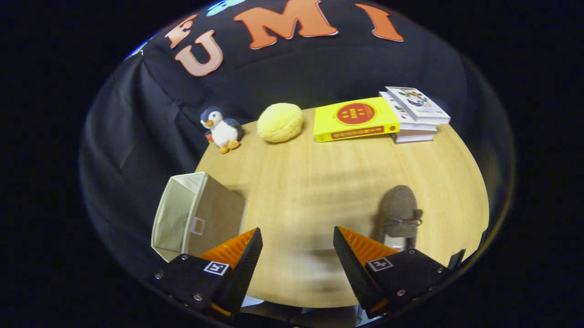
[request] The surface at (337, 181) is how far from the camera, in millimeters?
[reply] roughly 373 millimeters
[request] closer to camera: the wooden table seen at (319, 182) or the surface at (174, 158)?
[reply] the wooden table seen at (319, 182)
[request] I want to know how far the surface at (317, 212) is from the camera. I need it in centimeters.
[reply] roughly 33.9 centimeters
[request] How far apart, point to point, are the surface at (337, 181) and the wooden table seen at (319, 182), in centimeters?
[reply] roughly 4.8 centimeters
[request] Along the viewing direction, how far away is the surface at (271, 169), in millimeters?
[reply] roughly 470 millimeters
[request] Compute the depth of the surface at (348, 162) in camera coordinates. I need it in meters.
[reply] roughly 0.396 meters
